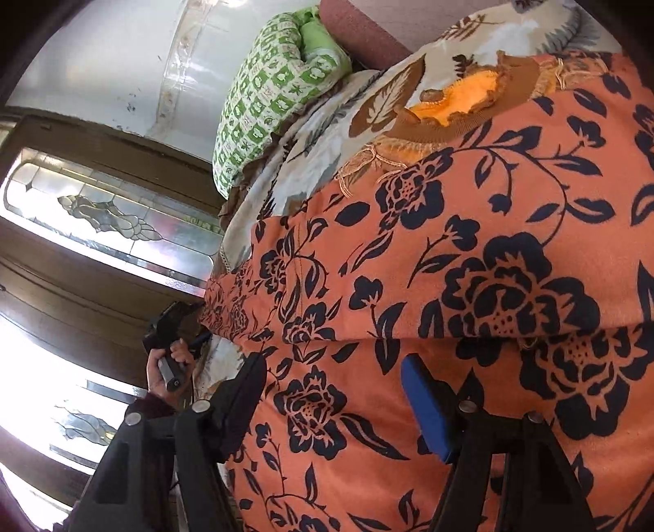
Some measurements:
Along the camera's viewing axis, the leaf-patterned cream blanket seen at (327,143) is 331 mm out.
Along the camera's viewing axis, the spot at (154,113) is 713 mm out.
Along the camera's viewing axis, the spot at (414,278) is 125 mm out.
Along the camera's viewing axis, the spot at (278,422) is 186 mm out.
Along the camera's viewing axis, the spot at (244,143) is 466 mm out.
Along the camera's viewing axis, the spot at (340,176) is 232 mm out.
